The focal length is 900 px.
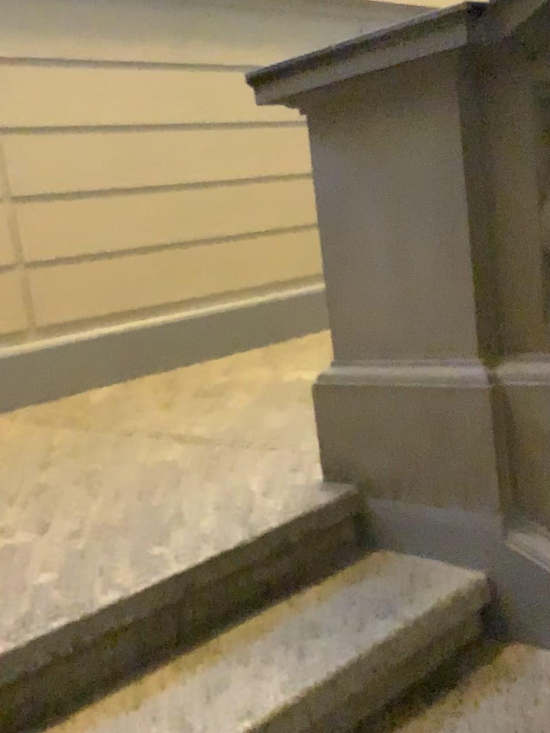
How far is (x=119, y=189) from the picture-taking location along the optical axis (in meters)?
4.56

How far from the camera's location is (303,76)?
1.98 m

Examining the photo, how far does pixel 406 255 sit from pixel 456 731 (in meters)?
0.97

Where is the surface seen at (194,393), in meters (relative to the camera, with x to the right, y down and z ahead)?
(-0.34, 0.11, 3.75)

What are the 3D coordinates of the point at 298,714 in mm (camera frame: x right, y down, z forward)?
(42, 605, 1532)

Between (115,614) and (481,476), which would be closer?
(115,614)

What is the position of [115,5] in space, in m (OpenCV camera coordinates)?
(-0.79, -1.79, 4.51)

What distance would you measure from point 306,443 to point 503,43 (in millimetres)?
1285

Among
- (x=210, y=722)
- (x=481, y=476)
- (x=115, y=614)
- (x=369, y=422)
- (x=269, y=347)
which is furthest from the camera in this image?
(x=269, y=347)

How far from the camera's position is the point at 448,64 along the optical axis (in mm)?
1799

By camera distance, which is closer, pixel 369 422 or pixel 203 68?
pixel 369 422

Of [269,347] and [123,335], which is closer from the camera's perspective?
[123,335]

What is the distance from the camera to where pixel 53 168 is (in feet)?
14.0

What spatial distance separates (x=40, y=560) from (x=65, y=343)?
2.45m

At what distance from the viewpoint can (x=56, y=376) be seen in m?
4.18

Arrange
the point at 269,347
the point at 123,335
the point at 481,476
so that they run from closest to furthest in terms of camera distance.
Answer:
the point at 481,476
the point at 123,335
the point at 269,347

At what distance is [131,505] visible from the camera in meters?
2.24

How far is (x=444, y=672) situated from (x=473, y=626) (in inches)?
5.6

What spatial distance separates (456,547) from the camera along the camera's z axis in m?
1.97

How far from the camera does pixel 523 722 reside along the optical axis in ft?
5.23

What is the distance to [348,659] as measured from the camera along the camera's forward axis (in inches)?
63.8

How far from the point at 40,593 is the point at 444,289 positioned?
1.04m

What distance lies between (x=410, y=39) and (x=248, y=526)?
3.46 ft
